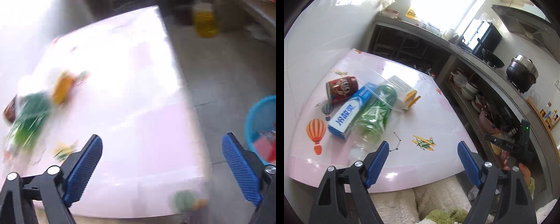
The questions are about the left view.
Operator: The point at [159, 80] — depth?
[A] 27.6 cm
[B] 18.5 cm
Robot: A
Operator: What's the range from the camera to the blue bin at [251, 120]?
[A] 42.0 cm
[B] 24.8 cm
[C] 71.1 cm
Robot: A
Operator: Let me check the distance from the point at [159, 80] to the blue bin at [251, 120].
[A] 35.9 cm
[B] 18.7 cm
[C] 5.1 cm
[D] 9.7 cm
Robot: A
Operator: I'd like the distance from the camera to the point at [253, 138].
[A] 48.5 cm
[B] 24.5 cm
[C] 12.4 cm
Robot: A
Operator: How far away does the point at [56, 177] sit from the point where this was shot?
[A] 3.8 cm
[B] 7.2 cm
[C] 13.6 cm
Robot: B
